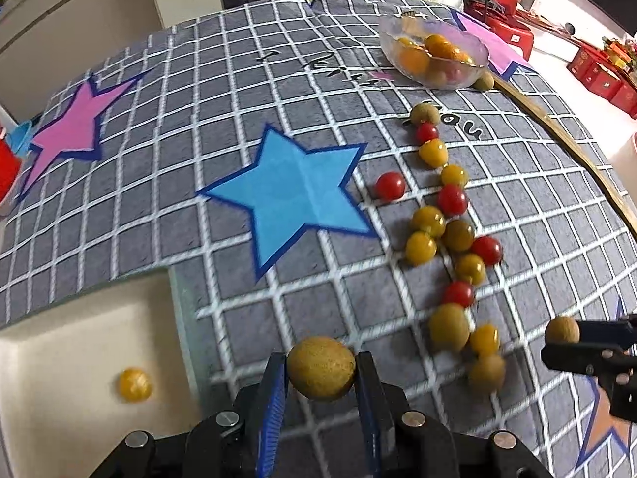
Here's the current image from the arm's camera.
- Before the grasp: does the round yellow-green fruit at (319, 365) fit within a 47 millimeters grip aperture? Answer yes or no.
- yes
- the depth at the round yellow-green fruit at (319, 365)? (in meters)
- 0.105 meters
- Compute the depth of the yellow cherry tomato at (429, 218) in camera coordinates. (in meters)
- 0.180 meters
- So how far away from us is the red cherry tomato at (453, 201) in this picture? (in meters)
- 0.188 meters
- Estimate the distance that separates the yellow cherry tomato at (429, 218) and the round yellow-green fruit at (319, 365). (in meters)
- 0.124 meters
